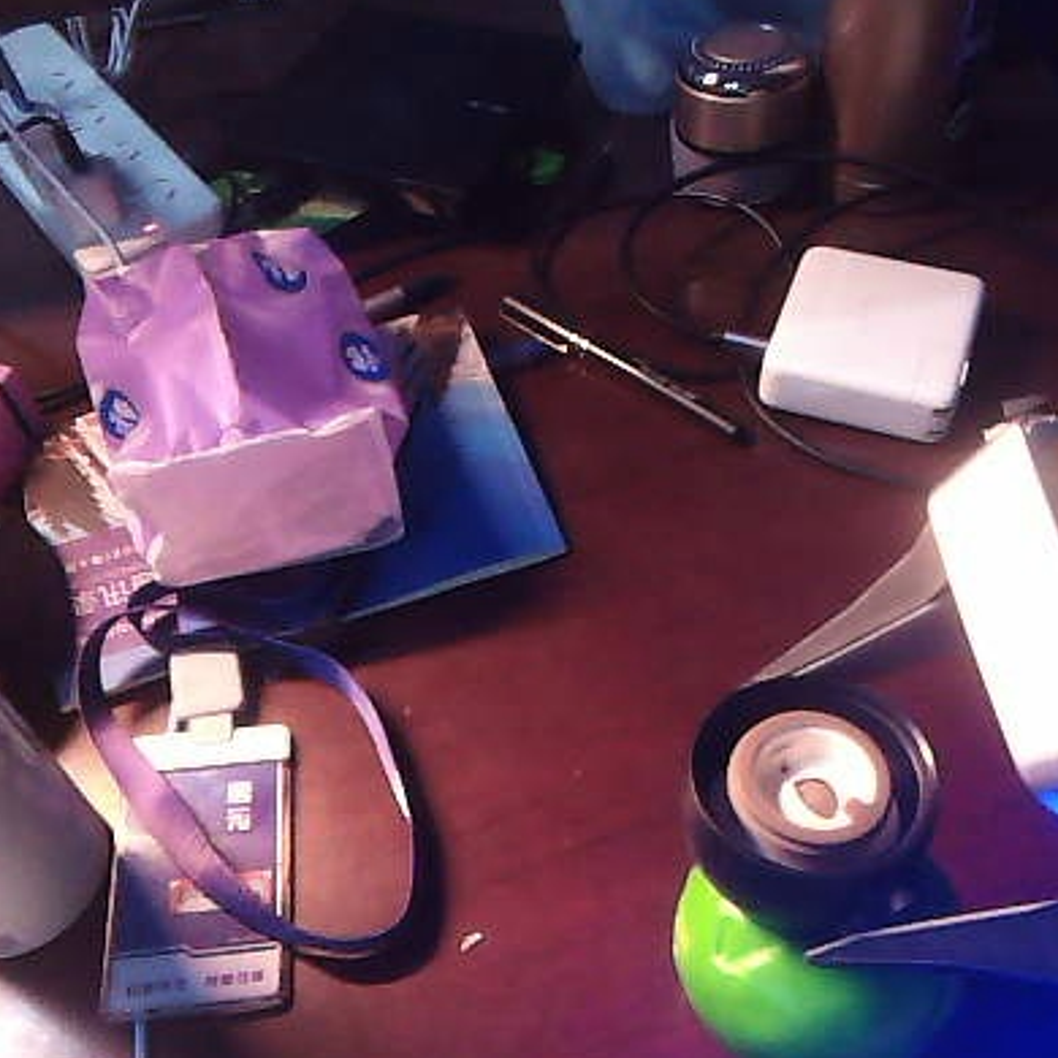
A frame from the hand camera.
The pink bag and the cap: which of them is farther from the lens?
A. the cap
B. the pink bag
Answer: B
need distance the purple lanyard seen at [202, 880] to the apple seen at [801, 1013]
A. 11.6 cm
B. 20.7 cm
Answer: B
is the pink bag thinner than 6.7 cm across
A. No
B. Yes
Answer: A
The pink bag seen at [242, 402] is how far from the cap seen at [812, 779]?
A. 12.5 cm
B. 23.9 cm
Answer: B
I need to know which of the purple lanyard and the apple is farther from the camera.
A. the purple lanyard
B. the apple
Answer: A
